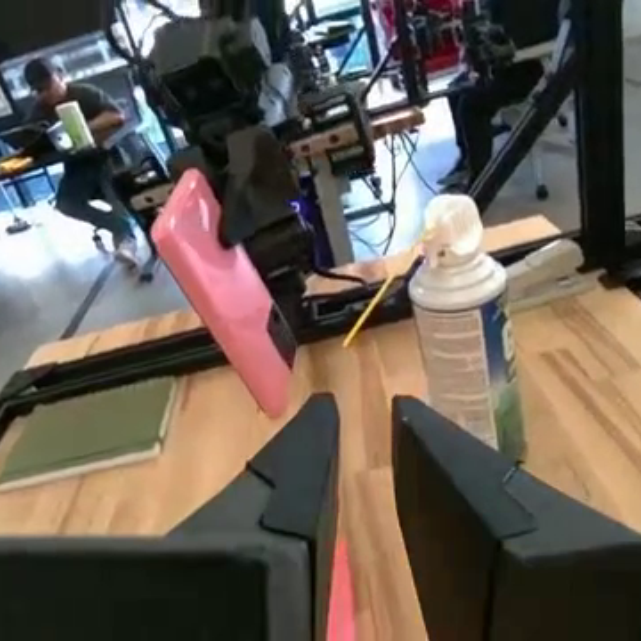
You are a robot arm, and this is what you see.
depth to the pink phone:
31 cm
the pink phone left-right relation to gripper:
left
